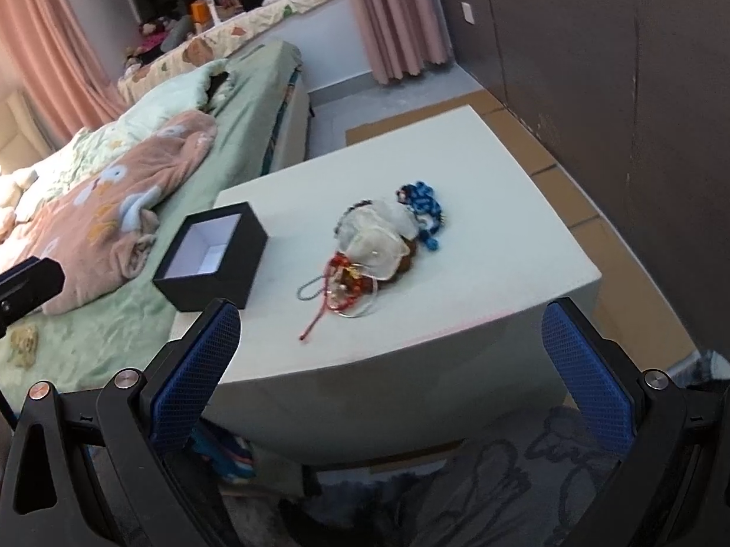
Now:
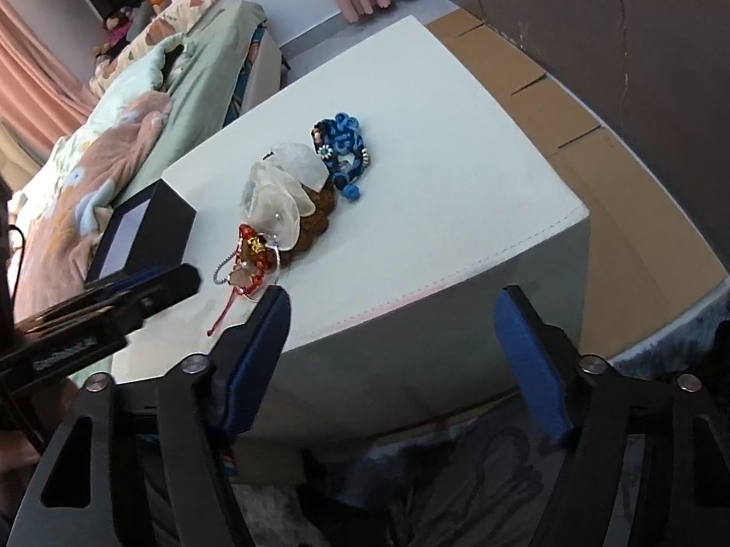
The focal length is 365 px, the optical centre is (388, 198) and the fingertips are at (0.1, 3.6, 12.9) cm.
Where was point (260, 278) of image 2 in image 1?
[354, 299]
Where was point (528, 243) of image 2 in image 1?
[563, 291]
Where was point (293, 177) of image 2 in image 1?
[393, 226]
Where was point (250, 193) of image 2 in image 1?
[351, 231]
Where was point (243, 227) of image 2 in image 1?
[341, 256]
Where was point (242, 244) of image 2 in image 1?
[337, 270]
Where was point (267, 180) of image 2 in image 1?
[373, 224]
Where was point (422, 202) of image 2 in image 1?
[488, 257]
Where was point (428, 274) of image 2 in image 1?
[497, 305]
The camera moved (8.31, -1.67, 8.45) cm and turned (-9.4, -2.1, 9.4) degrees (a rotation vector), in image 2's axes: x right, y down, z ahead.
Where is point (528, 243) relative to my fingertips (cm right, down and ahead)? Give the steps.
Match in image 1: (563, 291)
Lens distortion: too large to triangulate
Estimated depth ≈ 17.6 cm
Right of the camera ≈ 7.2 cm
Down from the camera ≈ 2.3 cm
Offset = (right, down, depth) - fingertips = (7.2, 2.3, 17.6) - (0.1, 3.6, 12.9) = (7.1, -1.3, 4.7) cm
Between the fingers? no
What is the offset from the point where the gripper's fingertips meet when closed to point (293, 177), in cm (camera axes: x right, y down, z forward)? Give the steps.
Match in image 1: (393, 226)
Lens distortion: small
Corrected for the turn = (393, 226) rotated by (9.4, 2.1, -9.4) degrees = (406, 164)
Parallax in x = 406 - 293 = 113 px
Pixels from centre = 406 - 388 = 18 px
Depth = (focal length · move right - pixels from centre · move ahead) / parallax = (365 · 8.31 - 18 · 8.45) / 113 = (3033.15 - 152.1) / 113 = 2881.05 / 113 = 25.5 cm
Right of the camera ≈ -6.8 cm
Down from the camera ≈ -1.5 cm
Offset = (right, down, depth) - fingertips = (-6.8, -1.5, 25.5) - (0.1, 3.6, 12.9) = (-6.9, -5.1, 12.6) cm
Between the fingers? no
